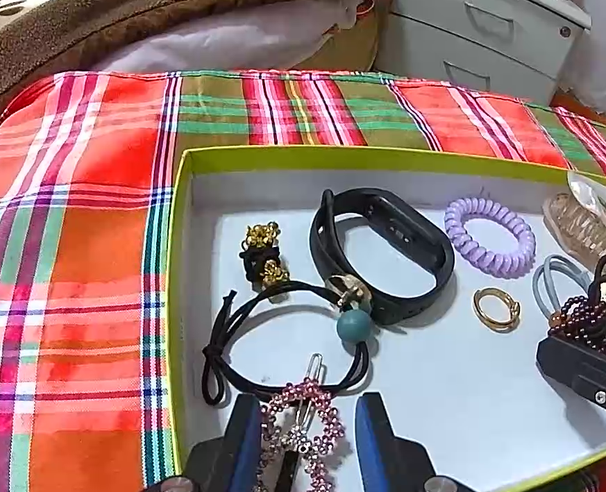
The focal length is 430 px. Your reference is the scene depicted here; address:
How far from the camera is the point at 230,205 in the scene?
0.636ft

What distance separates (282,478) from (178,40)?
42.8 cm

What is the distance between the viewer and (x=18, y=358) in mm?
130

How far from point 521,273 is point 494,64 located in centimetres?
74.5

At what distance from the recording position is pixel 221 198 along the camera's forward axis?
19.1 centimetres

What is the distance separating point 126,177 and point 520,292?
201mm

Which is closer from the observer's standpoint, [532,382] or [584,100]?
[532,382]

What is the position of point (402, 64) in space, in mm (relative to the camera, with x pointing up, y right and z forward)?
(395, 210, 848)

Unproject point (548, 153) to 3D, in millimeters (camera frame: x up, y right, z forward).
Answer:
(77, 190, 289)

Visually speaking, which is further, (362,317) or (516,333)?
(516,333)

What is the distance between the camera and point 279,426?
0.423 ft

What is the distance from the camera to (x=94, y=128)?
0.221 metres

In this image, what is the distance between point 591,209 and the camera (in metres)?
0.189

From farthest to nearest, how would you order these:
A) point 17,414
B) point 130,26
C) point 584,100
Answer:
point 584,100, point 130,26, point 17,414

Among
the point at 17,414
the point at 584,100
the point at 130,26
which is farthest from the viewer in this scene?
the point at 584,100

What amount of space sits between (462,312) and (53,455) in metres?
0.169

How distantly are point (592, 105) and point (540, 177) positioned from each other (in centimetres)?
106.5

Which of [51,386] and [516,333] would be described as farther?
[516,333]

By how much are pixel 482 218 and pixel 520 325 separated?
0.068 meters

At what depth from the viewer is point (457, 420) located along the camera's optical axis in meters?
0.139

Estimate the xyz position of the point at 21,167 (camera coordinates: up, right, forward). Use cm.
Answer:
(4.8, -15.6, 19.8)

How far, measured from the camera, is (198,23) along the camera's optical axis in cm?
42.3

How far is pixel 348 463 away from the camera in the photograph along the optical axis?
0.410 ft
